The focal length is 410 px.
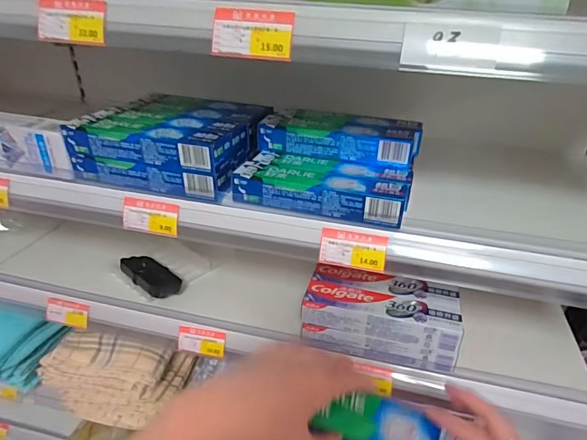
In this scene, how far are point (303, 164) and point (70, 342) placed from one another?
48.7cm

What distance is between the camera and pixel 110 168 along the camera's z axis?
48.0 centimetres

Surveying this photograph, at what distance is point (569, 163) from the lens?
2.015 feet

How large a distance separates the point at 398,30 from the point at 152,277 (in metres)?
0.47

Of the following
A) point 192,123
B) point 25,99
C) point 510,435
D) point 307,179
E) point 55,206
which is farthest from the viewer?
point 25,99

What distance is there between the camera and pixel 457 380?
1.817ft

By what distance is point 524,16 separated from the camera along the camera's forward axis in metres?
0.31

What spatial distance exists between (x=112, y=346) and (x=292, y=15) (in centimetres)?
56.3

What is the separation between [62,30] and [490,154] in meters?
0.58

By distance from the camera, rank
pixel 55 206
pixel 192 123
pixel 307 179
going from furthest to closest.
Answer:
pixel 55 206, pixel 192 123, pixel 307 179

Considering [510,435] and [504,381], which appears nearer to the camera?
[510,435]

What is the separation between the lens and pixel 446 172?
0.66 m

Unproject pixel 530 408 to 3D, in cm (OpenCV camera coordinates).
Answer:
(30.4, 24.2, 49.7)

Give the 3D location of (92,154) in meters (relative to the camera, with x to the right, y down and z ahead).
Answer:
(-0.226, -0.073, 0.472)

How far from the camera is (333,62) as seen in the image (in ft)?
1.11

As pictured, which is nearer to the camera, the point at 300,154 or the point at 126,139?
the point at 126,139

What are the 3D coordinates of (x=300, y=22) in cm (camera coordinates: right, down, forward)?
(0.6, -15.9, 33.6)

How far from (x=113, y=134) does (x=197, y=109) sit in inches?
5.00

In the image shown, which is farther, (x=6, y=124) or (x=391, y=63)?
(x=6, y=124)

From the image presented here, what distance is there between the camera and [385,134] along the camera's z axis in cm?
47.4

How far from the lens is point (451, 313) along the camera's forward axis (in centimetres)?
48.7

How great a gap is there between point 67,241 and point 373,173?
0.58 meters

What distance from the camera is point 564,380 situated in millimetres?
529
